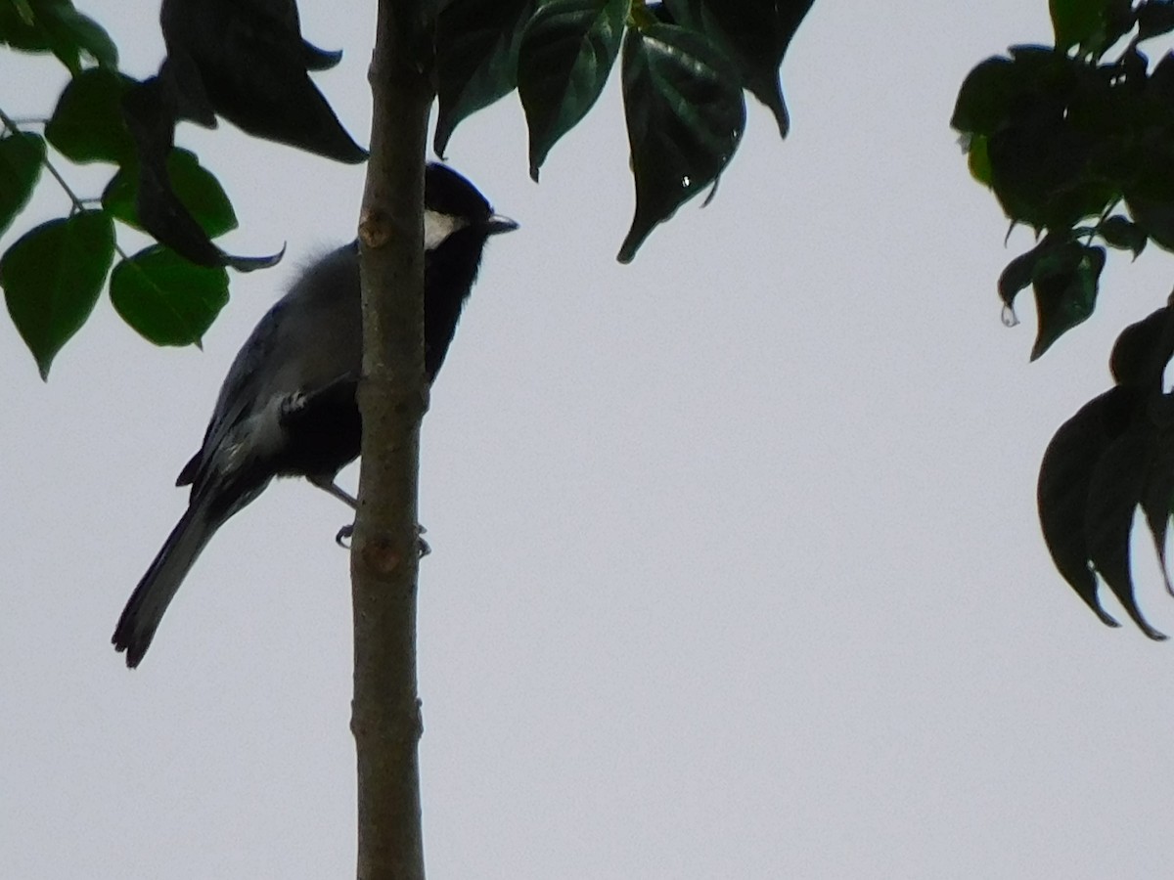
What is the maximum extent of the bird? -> 12.3 centimeters
